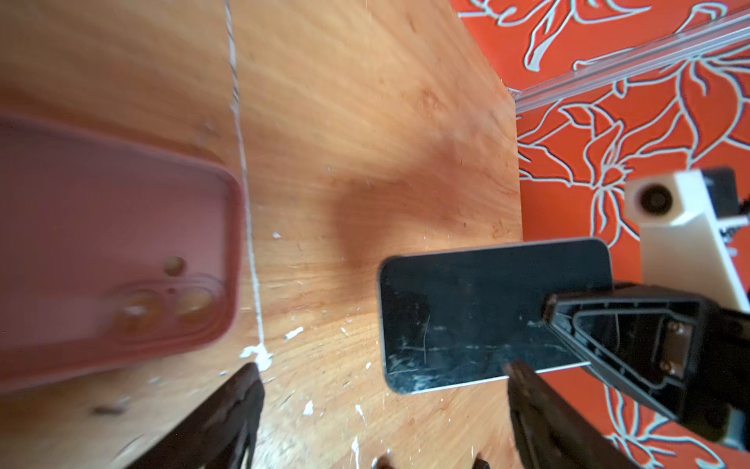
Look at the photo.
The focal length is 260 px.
To get to the pink silicone case seen at x=108, y=206, must the phone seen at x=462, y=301 move right or left in the picture?
Left.
Quick one: is the phone farther from the lens than the pink silicone case seen at x=108, y=206, or closer?
Farther.
As the frame is displayed, does the phone sit down or up from the pink silicone case seen at x=108, y=206?
Down.
